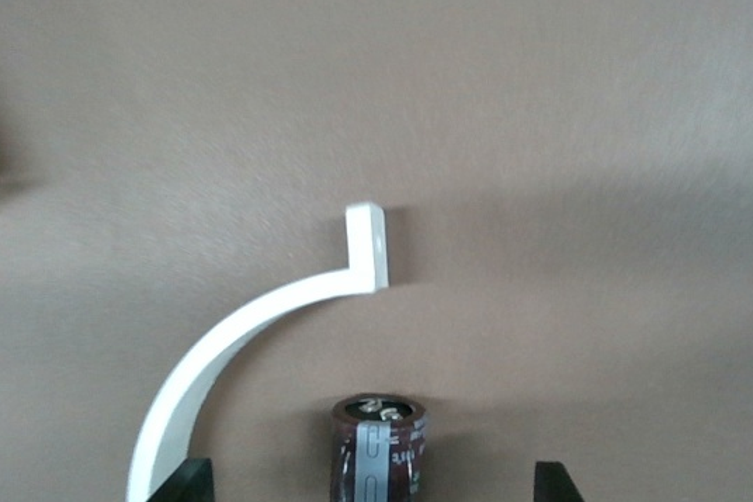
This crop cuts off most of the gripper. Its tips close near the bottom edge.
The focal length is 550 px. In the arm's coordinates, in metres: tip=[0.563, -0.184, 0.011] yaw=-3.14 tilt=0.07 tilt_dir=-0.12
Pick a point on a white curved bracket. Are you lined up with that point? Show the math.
White curved bracket: at (165, 439)
Going straight down, the gripper lands at: (373, 490)
Offset right in the picture ≈ -0.064 m
Offset up in the picture ≈ 0.015 m
Picture right, in the arm's axes = (cos(yaw), sin(yaw)) = (cos(-3.14), sin(-3.14)) = (-1.000, -0.002)
Picture up, in the arm's axes = (-sin(yaw), cos(yaw)) = (0.002, -1.000)
Move = offset right × picture right + offset up × picture up = -0.064 × (-1.000, -0.002) + 0.015 × (0.002, -1.000) = (0.064, -0.015) m
Goal = tip + move = (0.563, -0.184) + (0.064, -0.015) = (0.627, -0.199) m
Length of the move = √(0.064² + (-0.015)²) = 0.066 m
Lined up (within 0.02 m)? 0.066 ≥ 0.02, so no
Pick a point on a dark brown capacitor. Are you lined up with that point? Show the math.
Dark brown capacitor: at (380, 429)
Going straight down, the gripper lands at: (373, 490)
Offset right in the picture ≈ 0.004 m
Offset up in the picture ≈ 0.022 m
Picture right, in the arm's axes = (cos(yaw), sin(yaw)) = (cos(-3.14), sin(-3.14)) = (-1.000, -0.002)
Picture up, in the arm's axes = (-sin(yaw), cos(yaw)) = (0.002, -1.000)
Move = offset right × picture right + offset up × picture up = 0.004 × (-1.000, -0.002) + 0.022 × (0.002, -1.000) = (-0.004, -0.022) m
Goal = tip + move = (0.563, -0.184) + (-0.004, -0.022) = (0.559, -0.206) m
Length of the move = √((-0.004)² + (-0.022)²) = 0.022 m
Lined up (within 0.02 m)? 0.022 ≥ 0.02, so no
